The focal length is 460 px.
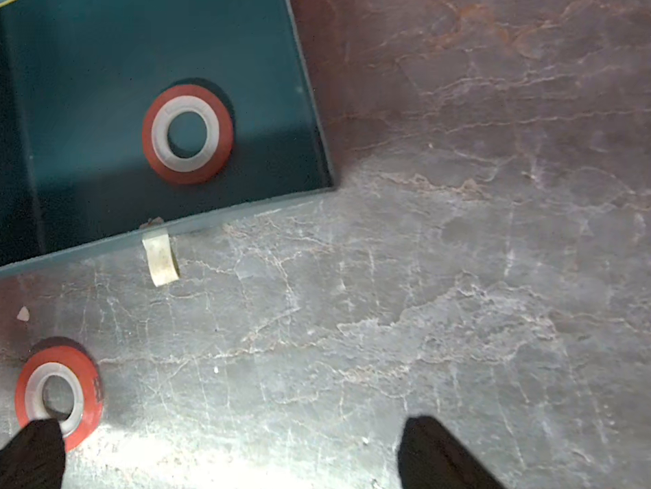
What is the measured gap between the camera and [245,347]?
25.5 centimetres

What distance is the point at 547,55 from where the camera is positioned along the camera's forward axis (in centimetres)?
24.6

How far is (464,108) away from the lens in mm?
248

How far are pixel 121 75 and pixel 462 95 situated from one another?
0.189m

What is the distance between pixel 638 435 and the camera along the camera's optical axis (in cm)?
24.9

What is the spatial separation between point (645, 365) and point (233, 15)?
0.252 m

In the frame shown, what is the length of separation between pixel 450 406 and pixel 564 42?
0.173 m

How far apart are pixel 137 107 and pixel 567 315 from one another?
0.240 m

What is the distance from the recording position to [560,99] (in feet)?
0.807

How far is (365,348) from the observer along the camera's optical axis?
0.830 ft

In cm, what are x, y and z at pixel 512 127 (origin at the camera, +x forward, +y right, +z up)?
(24.7, 8.8, 5.5)

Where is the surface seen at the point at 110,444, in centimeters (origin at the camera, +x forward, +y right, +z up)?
(25.9, -12.5, -10.7)

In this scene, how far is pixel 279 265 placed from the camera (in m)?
0.253

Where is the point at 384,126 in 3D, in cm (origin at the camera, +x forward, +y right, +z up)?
(25.0, 2.9, 5.9)

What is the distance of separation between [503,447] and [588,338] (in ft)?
0.199

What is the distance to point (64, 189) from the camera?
25.2 cm

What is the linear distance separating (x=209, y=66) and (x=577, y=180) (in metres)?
0.191

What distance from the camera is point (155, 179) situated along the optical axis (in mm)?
251
